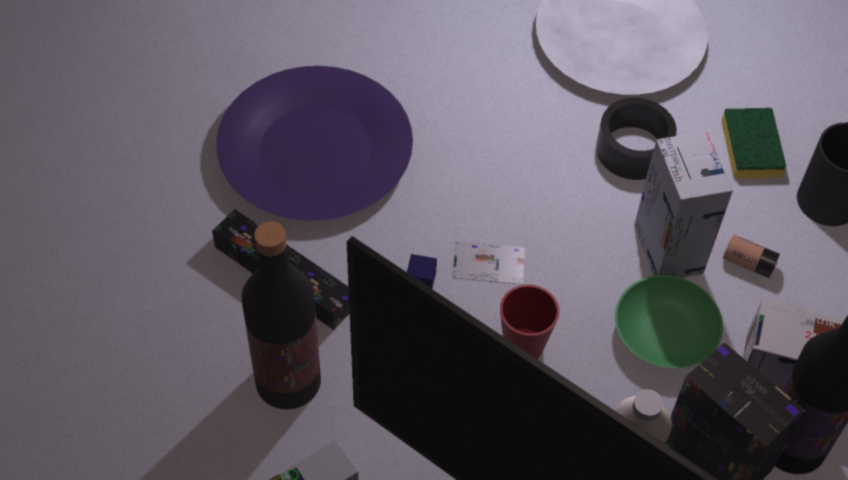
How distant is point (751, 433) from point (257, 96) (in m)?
0.785

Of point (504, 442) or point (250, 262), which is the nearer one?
point (504, 442)

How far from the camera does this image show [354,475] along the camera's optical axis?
1.494 meters

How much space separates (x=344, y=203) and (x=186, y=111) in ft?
0.867

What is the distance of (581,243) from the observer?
5.612 ft

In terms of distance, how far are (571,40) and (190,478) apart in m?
0.800

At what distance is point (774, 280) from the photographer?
168.6 centimetres

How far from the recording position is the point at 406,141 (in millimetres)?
1766

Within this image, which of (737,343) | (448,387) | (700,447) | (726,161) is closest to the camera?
(448,387)

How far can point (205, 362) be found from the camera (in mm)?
1605

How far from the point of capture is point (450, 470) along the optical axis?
1.417m

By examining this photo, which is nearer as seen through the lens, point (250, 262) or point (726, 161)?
point (250, 262)

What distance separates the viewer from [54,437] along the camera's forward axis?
1.547 metres

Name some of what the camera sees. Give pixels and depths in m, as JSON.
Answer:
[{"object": "cup", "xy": [529, 317], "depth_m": 1.619}, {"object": "bowl", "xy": [668, 321], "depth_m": 1.645}]

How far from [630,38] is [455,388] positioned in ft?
2.604

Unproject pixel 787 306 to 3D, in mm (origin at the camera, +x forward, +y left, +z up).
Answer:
(1574, -415, -76)

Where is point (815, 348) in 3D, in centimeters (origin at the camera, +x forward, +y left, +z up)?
(139.4, -39.6, -11.0)

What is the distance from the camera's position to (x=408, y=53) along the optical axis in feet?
6.165
